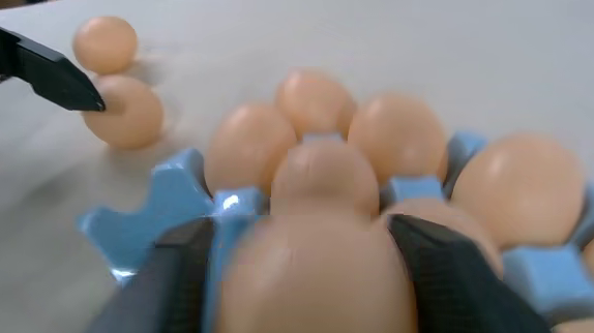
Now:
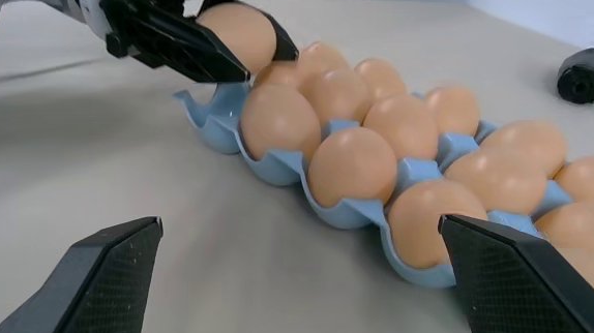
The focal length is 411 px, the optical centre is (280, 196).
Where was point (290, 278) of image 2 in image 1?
out of view
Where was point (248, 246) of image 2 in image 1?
out of view
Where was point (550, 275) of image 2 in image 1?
on the gripper
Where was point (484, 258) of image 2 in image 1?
on the gripper
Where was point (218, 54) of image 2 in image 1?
moved
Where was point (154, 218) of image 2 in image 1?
on the gripper
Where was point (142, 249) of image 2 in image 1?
on the gripper
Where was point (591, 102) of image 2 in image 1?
out of view
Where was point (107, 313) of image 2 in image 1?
on the gripper
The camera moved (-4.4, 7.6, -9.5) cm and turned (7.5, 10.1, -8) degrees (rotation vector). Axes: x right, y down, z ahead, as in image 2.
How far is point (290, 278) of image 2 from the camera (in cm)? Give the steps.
Same point in image 1: out of view, so can't triangulate
Estimated depth ~ 18.5 cm
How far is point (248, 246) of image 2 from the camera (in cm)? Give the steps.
Same point in image 1: out of view, so can't triangulate
Estimated depth ~ 19.7 cm
